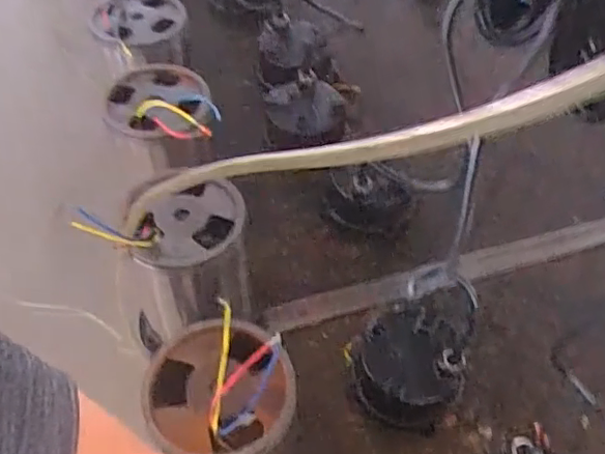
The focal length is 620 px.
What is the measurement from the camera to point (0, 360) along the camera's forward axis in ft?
0.828

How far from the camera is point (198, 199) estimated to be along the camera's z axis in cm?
60.6

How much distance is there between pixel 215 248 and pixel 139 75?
0.860 ft

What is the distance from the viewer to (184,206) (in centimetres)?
60.2

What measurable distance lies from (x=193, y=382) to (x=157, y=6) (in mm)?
506

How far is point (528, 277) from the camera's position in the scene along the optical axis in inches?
30.90

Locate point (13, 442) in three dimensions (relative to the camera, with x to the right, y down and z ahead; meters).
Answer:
(-0.107, 0.080, 0.235)

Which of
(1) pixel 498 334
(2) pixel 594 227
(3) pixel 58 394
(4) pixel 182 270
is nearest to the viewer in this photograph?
(3) pixel 58 394

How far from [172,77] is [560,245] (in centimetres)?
52.9

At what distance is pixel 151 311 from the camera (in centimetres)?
68.7

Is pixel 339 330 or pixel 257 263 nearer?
pixel 339 330

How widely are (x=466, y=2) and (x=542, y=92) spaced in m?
0.415

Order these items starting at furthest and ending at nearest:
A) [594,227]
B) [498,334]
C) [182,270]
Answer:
[594,227] → [498,334] → [182,270]

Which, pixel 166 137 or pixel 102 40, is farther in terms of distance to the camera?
pixel 102 40

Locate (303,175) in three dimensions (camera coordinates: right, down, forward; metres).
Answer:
(0.001, -0.064, 0.782)

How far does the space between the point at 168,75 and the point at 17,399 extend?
51.7 centimetres

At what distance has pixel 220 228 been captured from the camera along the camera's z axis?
589 millimetres

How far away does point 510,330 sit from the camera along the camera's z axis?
0.740 m

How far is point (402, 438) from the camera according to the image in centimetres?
64.6

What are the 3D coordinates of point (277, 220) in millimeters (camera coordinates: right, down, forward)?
(-33, -8, 828)

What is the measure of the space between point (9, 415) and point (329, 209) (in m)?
0.597

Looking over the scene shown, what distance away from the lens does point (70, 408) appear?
261 mm

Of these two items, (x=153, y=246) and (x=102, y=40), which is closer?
(x=153, y=246)
